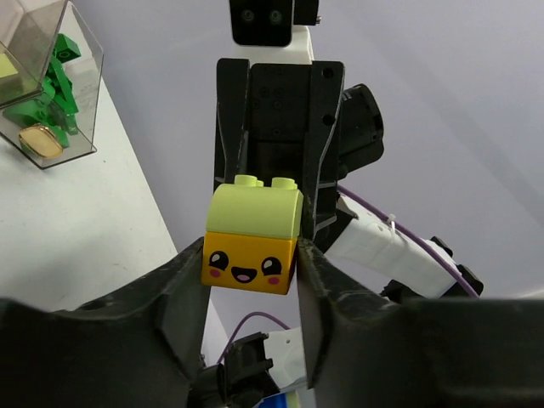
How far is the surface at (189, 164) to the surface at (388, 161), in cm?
My estimate is 42.2 centimeters.
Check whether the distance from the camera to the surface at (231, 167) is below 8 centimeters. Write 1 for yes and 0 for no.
0
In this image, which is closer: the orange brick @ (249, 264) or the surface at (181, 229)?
That's the orange brick @ (249, 264).
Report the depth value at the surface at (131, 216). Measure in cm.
It's about 54.3 centimeters away.
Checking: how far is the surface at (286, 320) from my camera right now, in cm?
81.6 centimeters.
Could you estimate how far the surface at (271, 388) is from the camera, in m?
Maybe 0.469 meters.
